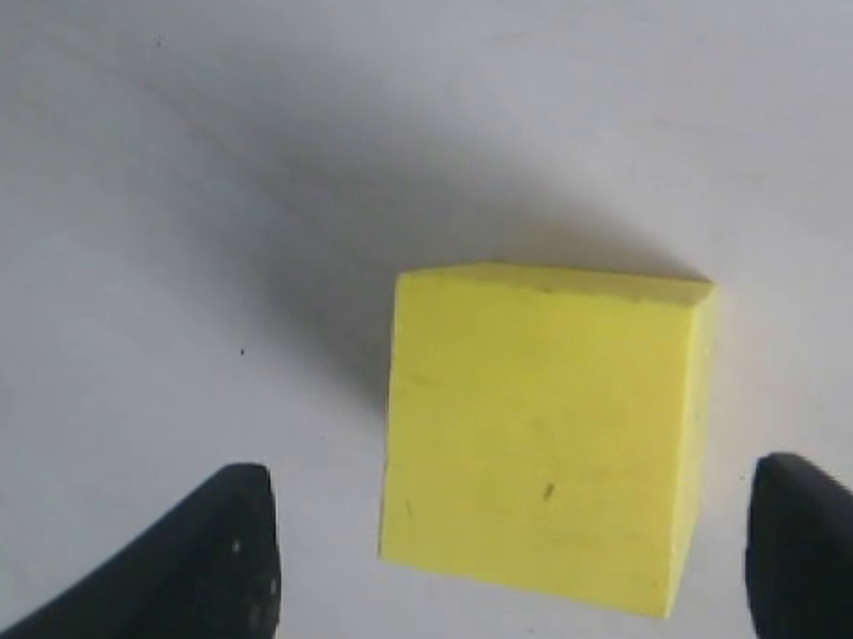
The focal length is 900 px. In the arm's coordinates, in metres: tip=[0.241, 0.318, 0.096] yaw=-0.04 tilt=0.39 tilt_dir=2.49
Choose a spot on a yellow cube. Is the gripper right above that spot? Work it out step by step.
Yellow cube: at (547, 433)
Spot straight below the gripper: (594, 417)
Error right in the image ≈ -0.010 m
Error up in the image ≈ -0.004 m
Image right, in the arm's axes = (cos(yaw), sin(yaw)) = (cos(-0.04), sin(-0.04)) = (0.999, -0.040)
Image up, in the arm's axes = (-sin(yaw), cos(yaw)) = (0.040, 0.999)
Move = error right × image right + error up × image up = -0.010 × (0.999, -0.040) + (-0.004) × (0.040, 0.999) = (-0.010, -0.004) m
Target = tip + move = (0.241, 0.318) + (-0.010, -0.004) = (0.231, 0.314) m
Distance to move = √((-0.010)² + (-0.004)²) = 0.011 m
Lined up (within 0.02 m)? 0.011 < 0.02, so yes
